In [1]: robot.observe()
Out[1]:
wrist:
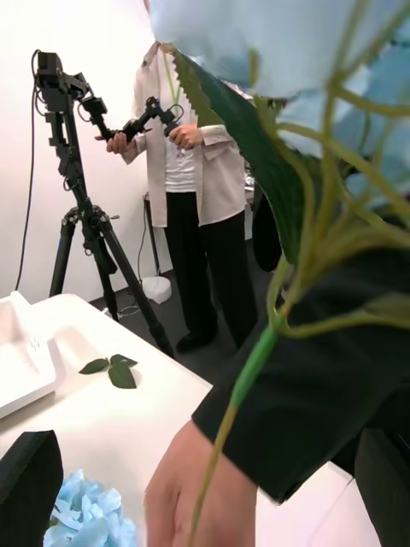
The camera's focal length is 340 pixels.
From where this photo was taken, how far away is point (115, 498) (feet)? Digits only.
1.2

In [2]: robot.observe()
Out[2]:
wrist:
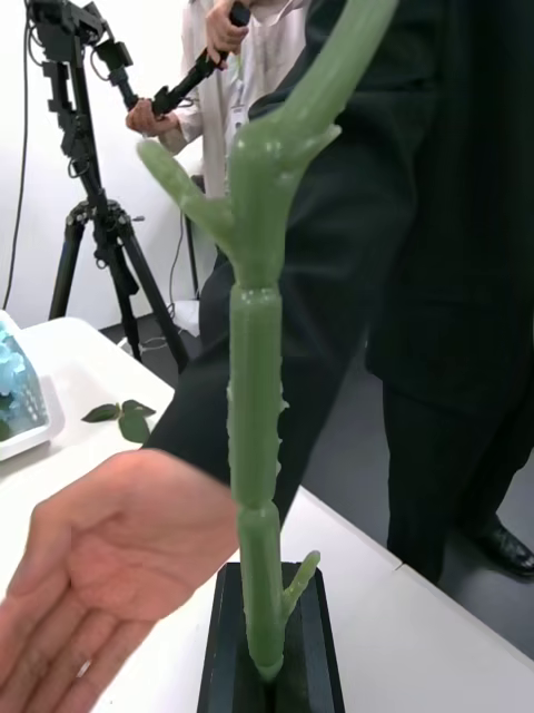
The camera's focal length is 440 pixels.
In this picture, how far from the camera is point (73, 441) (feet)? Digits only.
2.1

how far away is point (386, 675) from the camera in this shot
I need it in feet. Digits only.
1.2

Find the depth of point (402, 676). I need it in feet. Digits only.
1.2

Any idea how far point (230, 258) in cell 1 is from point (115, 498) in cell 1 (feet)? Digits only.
4.1

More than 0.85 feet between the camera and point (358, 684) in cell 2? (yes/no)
Yes.

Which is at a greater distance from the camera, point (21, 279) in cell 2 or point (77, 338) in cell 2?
point (21, 279) in cell 2

